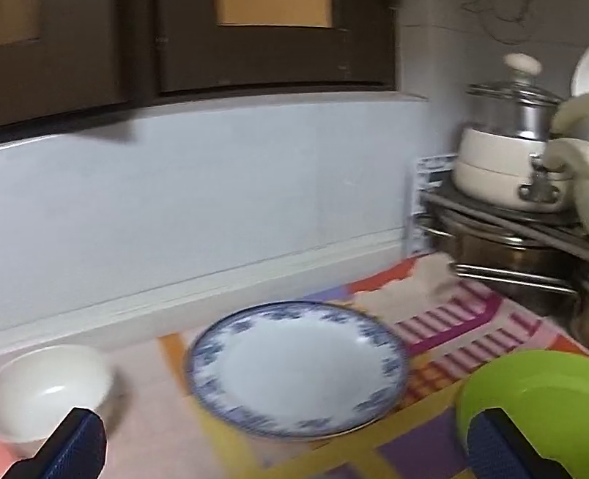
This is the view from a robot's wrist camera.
Input: Distance of point x=453, y=45 from the lens? Answer in millimetres. Tell me briefly.
Output: 574 mm, roughly.
Input: Point x=80, y=104 and point x=141, y=176: which one is nearer to the camera? Tell me briefly.
Output: The nearer one is point x=80, y=104.
Input: How far from the camera would you say point x=187, y=198 is? Answer in millimetres. Tell me briefly.
Output: Depth: 462 mm.
Input: In this photo, does point x=497, y=217 lie less than 200 mm from the point the shot was taken from? (yes/no)
Output: no
Input: Say whether point x=124, y=310 sits closer to the lens than point x=393, y=286 does. (yes/no)
Output: yes
Input: How far would I have to move to get from point x=393, y=286 to point x=124, y=310 in a straight line? Answer in millimetres. Tell me briefly.
Output: approx 335 mm
